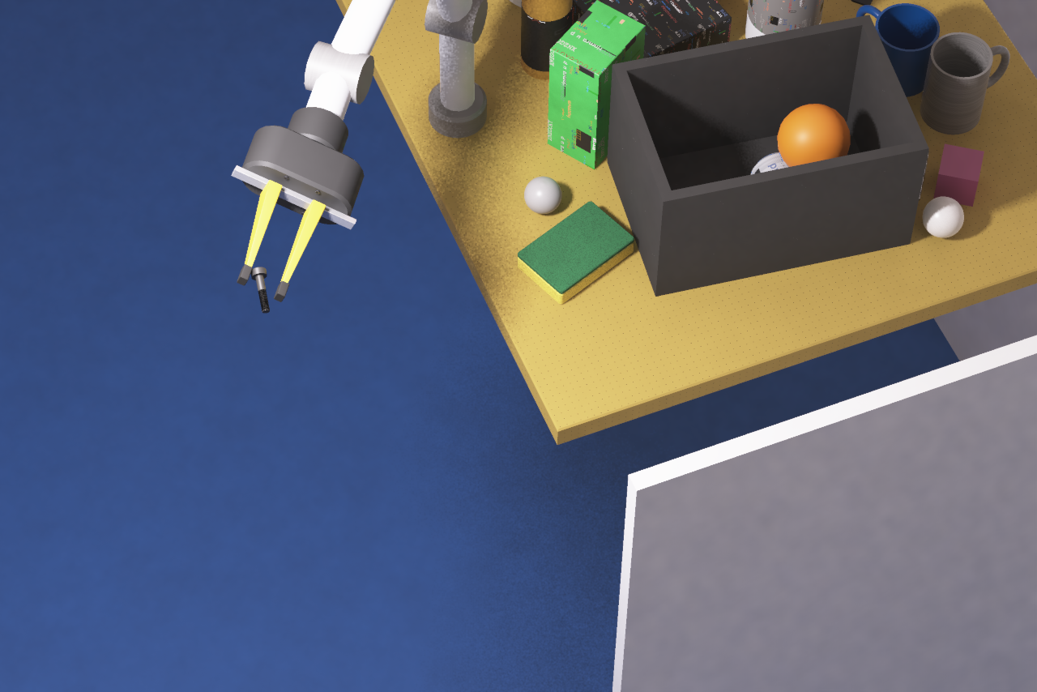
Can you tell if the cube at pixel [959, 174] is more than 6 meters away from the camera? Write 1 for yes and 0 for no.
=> 0
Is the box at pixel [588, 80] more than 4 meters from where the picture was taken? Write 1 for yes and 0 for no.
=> 0
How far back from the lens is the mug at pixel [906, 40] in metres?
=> 3.36 meters
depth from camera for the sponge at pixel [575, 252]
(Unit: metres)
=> 3.17 meters
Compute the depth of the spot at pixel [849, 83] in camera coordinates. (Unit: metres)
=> 3.26 meters
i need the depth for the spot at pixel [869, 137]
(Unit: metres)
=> 3.24 meters
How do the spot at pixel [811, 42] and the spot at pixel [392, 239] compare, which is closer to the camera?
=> the spot at pixel [811, 42]
